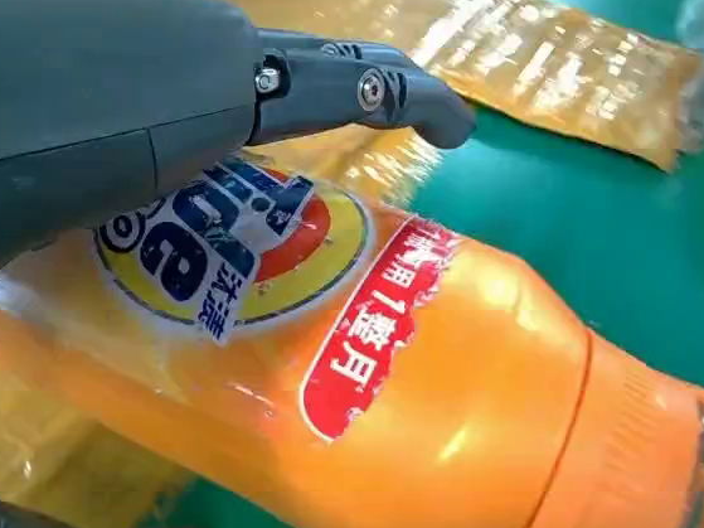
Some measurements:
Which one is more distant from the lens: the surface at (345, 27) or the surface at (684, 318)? the surface at (345, 27)
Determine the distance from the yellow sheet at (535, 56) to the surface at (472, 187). 0.113 m
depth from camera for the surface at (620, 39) 0.319 m
